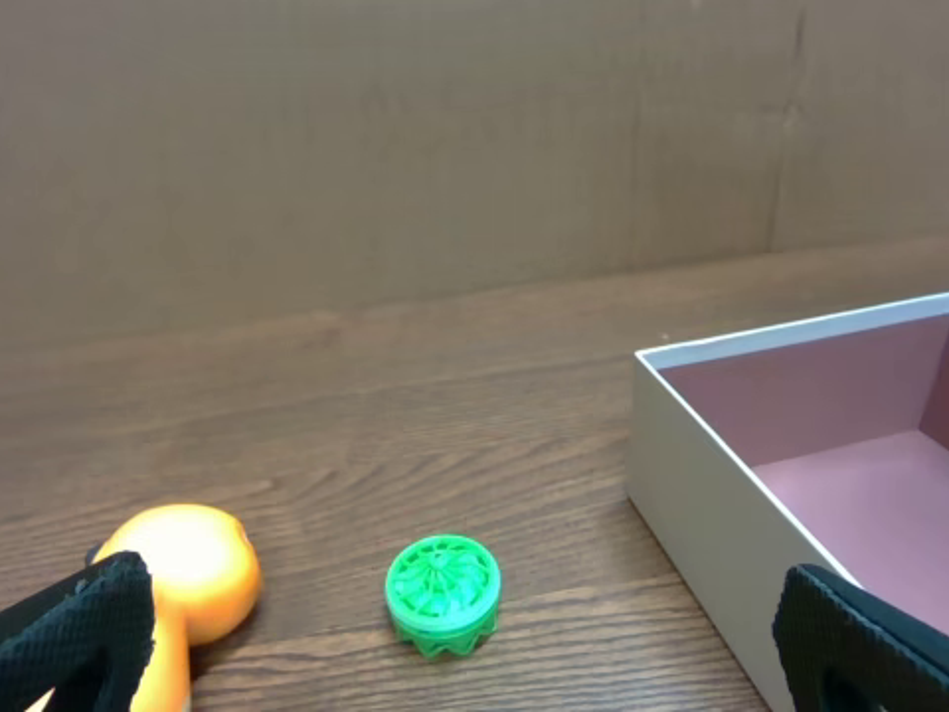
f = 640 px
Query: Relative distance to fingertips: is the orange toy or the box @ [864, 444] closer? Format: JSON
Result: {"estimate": "orange toy"}
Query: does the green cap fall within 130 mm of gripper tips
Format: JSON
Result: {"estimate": false}
